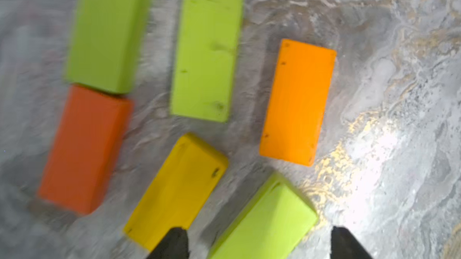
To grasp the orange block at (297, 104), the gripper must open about 0.028 m.
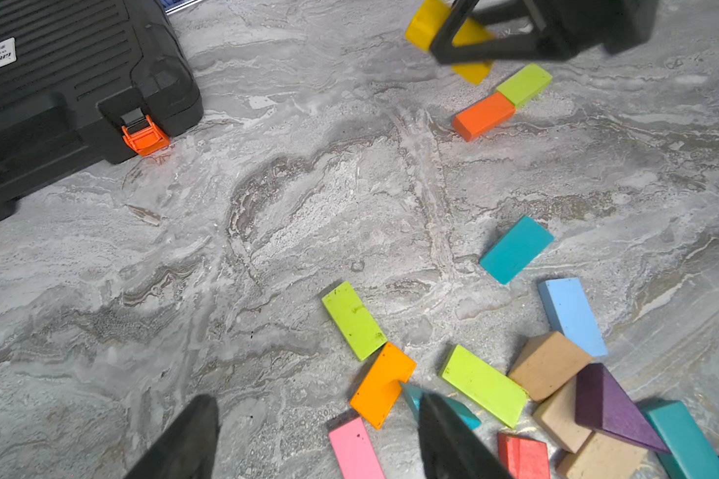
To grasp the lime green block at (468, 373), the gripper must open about 0.029 m.
